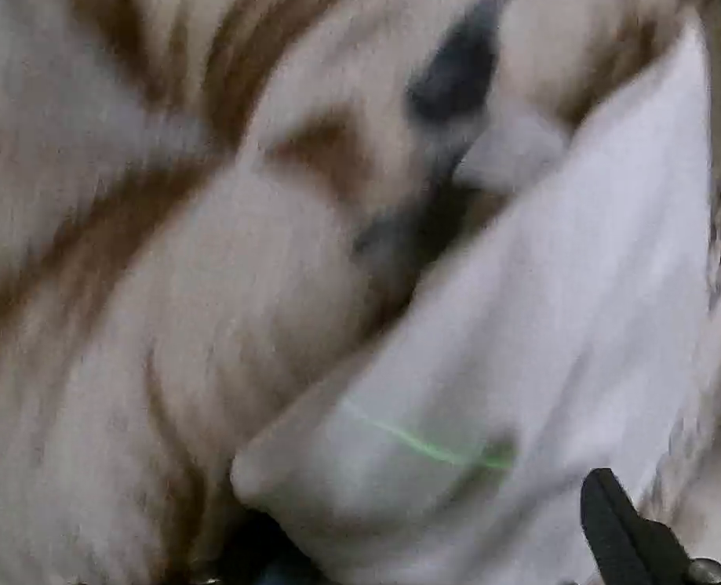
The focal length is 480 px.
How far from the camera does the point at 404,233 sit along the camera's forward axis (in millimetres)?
98

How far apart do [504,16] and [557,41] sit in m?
0.024

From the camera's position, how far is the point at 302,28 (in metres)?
0.072

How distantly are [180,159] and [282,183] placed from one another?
0.061 feet

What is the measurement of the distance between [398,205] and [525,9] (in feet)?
0.206

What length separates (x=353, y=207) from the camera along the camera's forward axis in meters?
0.089

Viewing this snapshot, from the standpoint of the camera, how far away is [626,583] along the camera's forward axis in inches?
2.73

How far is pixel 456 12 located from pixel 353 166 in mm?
42

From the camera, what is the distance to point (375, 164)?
0.089 m

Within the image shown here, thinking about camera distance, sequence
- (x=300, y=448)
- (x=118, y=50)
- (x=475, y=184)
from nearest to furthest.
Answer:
(x=118, y=50) < (x=300, y=448) < (x=475, y=184)

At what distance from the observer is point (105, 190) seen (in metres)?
0.061

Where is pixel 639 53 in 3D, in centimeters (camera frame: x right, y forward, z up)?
(9.6, 13.9, 9.2)

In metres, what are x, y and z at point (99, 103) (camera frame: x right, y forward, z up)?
(-0.038, 0.056, 0.027)

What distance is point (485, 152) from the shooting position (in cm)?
10.4

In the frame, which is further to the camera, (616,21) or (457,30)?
(616,21)

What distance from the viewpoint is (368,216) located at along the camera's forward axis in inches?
3.60

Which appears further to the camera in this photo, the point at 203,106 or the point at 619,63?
the point at 619,63

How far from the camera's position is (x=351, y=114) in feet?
0.271

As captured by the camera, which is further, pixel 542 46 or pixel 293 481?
pixel 542 46

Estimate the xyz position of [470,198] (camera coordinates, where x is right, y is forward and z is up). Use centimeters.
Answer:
(2.4, 10.5, 2.1)

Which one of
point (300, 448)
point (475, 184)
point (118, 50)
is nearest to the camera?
point (118, 50)

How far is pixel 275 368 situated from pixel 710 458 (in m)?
1.045

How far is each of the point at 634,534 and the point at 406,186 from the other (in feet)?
0.274
